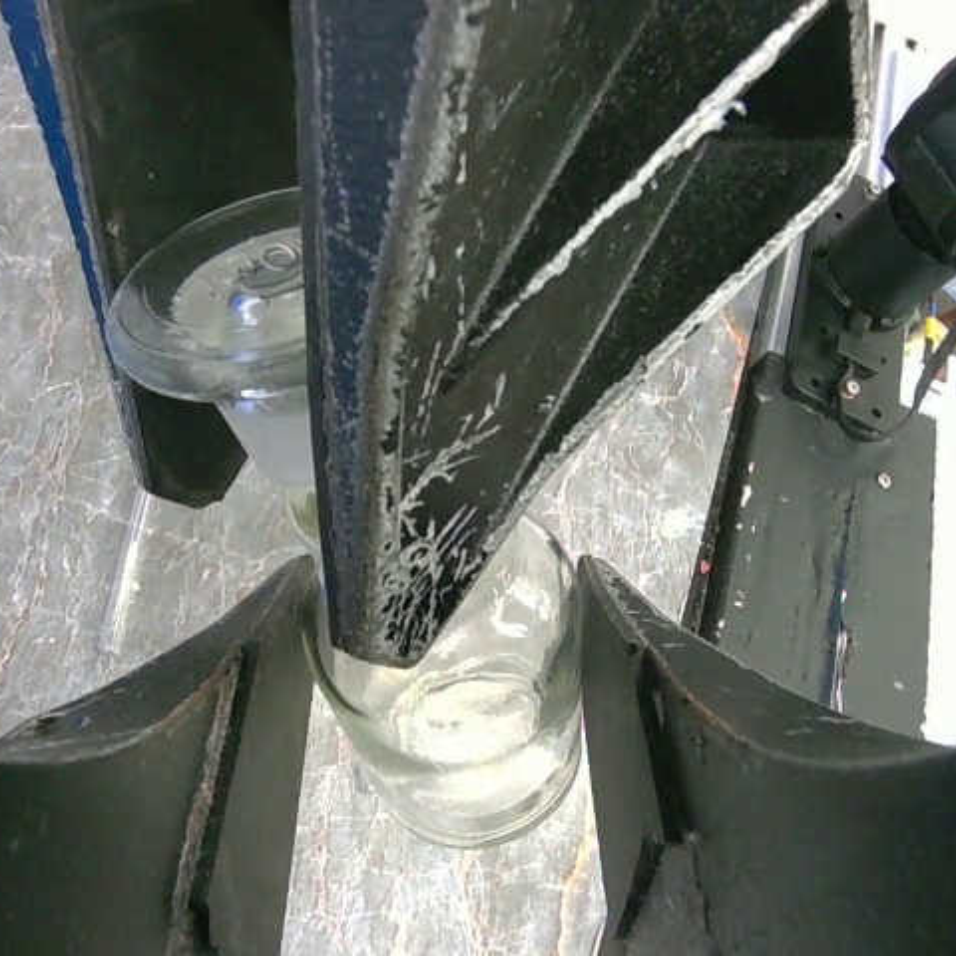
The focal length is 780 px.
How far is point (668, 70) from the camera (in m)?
0.067
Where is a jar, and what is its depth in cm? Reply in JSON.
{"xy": [463, 735], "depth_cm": 12.3}
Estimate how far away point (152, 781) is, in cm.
6.6
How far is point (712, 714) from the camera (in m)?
0.077
